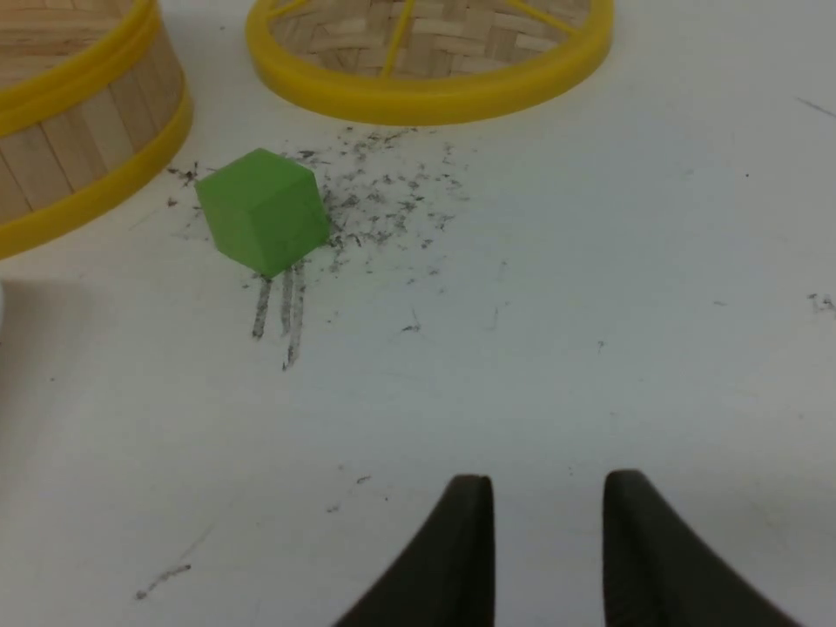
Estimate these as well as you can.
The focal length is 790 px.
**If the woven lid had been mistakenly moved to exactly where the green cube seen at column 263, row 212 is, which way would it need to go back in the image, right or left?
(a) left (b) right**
(b)

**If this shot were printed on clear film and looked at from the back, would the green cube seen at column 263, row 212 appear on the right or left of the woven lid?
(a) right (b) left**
(a)

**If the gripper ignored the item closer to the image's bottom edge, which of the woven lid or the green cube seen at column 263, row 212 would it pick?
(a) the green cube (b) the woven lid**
(b)

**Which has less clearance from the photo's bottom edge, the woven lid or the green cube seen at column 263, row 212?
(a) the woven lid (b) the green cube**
(b)

